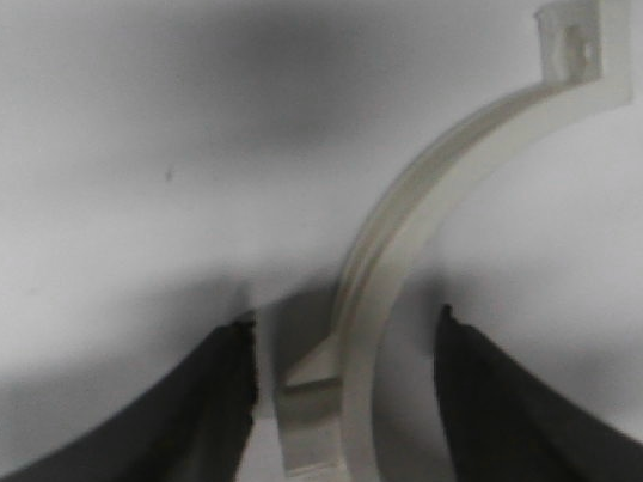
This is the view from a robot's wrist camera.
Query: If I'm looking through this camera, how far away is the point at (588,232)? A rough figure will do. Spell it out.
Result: twelve centimetres
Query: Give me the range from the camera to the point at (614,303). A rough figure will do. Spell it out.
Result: thirteen centimetres
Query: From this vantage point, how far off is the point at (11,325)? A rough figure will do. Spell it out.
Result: eleven centimetres
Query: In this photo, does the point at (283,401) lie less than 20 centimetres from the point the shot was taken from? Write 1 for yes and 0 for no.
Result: 1
